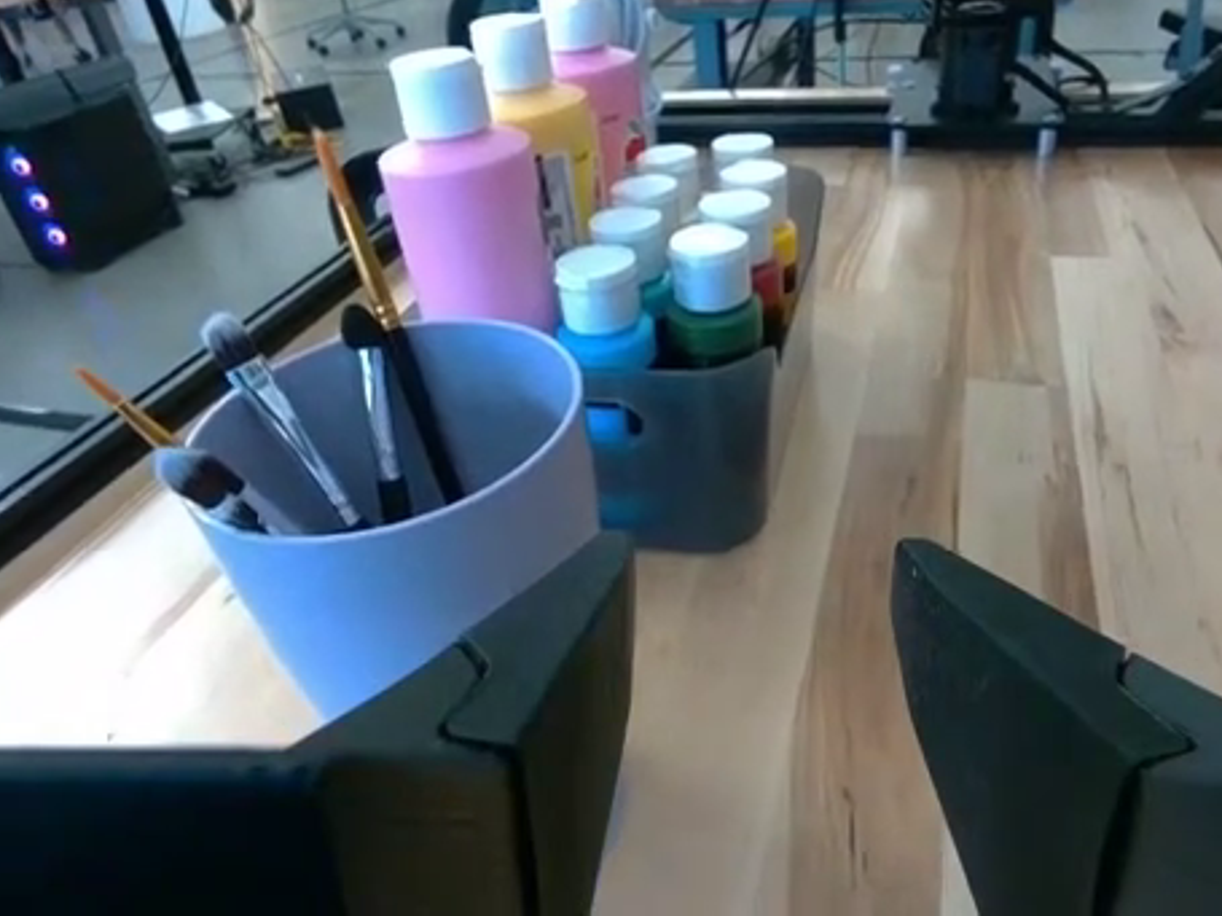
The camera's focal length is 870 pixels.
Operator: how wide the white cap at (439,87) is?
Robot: 0.027 metres
